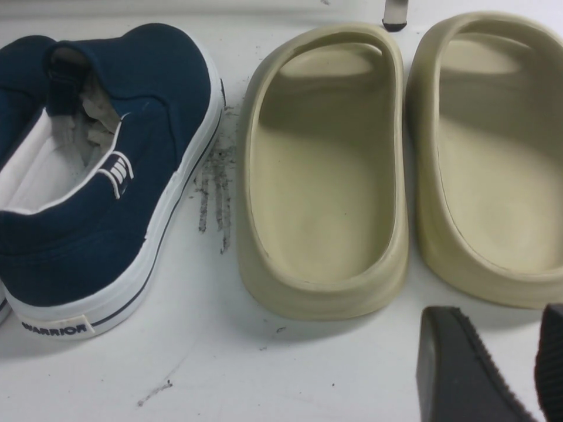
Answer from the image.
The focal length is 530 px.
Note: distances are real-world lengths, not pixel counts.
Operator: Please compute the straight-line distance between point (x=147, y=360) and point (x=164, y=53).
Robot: 7.6 inches
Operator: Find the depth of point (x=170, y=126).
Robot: 12.5 inches
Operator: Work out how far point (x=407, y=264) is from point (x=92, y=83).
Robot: 8.2 inches
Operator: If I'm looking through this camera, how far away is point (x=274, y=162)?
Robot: 12.7 inches
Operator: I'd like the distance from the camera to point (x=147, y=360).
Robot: 11.1 inches
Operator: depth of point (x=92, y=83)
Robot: 12.5 inches
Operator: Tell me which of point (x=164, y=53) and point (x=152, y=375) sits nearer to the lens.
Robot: point (x=152, y=375)
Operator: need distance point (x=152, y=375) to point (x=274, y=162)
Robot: 5.5 inches
